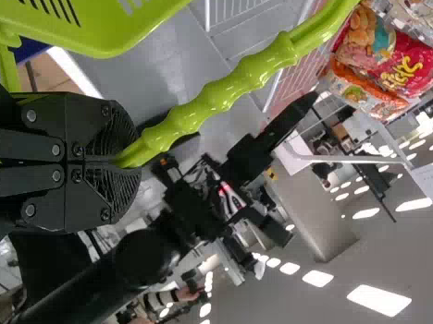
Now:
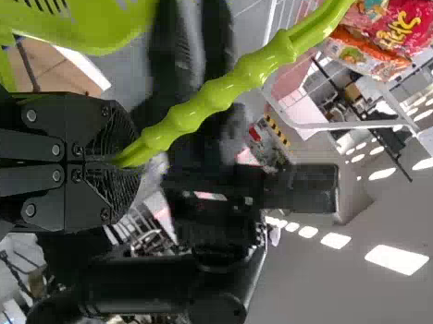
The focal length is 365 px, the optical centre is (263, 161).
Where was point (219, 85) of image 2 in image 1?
moved
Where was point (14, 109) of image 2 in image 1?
on the gripper
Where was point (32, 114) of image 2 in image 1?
on the gripper
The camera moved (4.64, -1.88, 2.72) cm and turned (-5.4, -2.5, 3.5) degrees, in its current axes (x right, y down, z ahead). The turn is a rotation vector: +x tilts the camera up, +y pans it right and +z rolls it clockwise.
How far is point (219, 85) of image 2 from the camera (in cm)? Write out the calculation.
In image 1: it moved, so can't triangulate
Depth by eye ≈ 15.6 cm
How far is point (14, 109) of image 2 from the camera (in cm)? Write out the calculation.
In image 1: it moves with the camera, so can't triangulate
Depth by eye ≈ 12.9 cm
